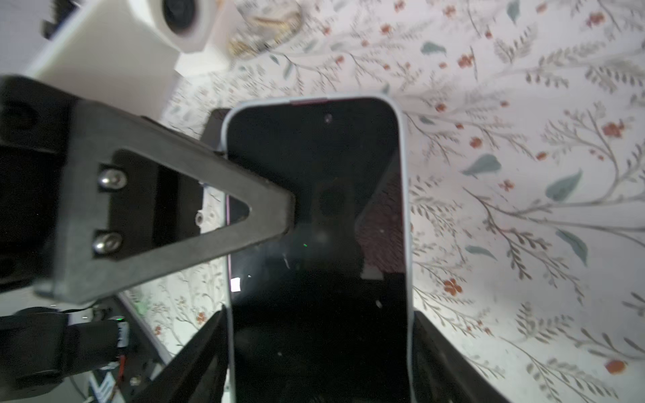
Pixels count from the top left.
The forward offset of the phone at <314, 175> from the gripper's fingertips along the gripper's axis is 0.02m.
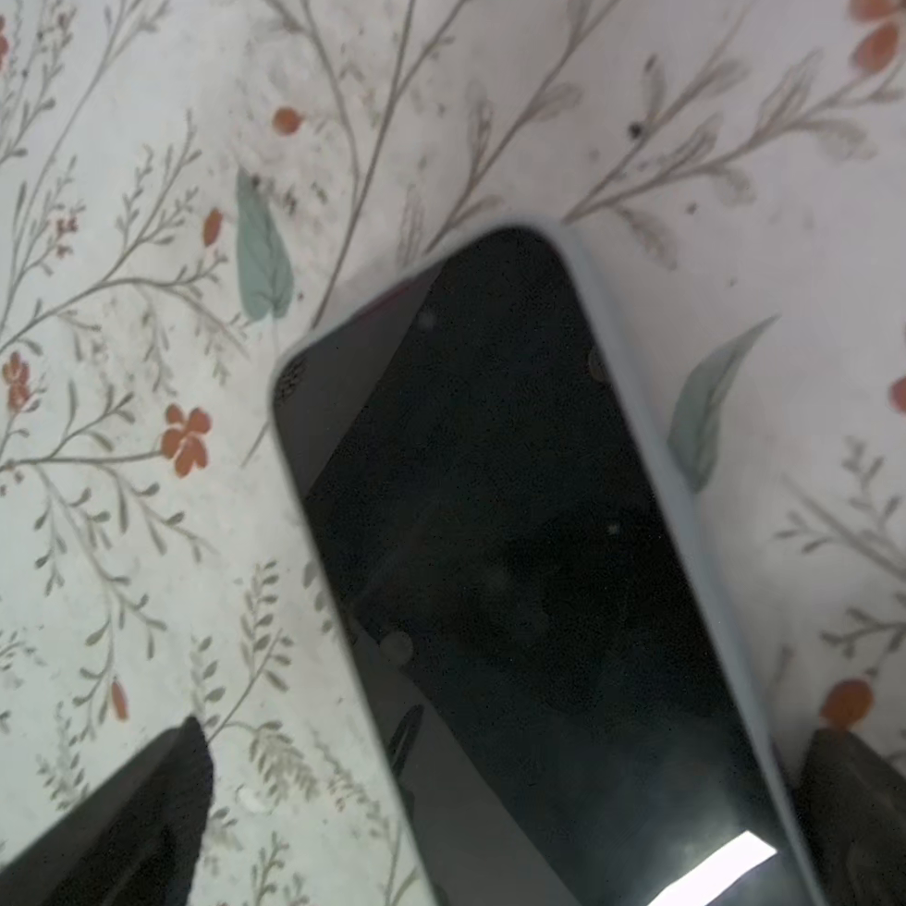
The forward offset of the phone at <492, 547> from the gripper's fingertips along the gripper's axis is 0.03m.
